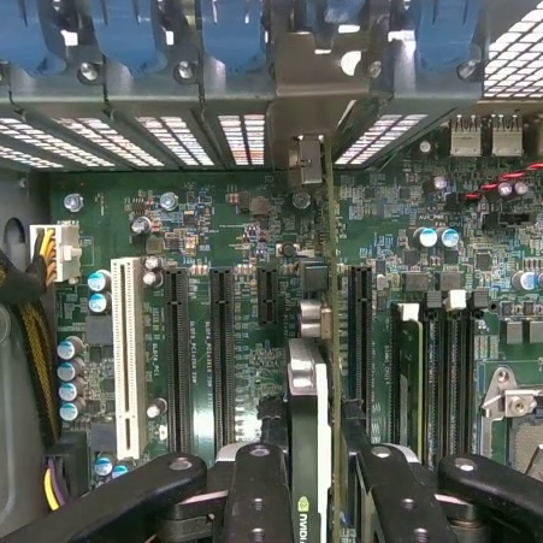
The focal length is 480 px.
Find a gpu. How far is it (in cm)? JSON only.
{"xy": [312, 447], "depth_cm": 13.1}
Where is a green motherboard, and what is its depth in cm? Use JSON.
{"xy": [476, 278], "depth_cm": 21.7}
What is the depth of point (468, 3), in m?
0.088
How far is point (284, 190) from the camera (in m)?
0.212
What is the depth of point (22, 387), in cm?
19.5
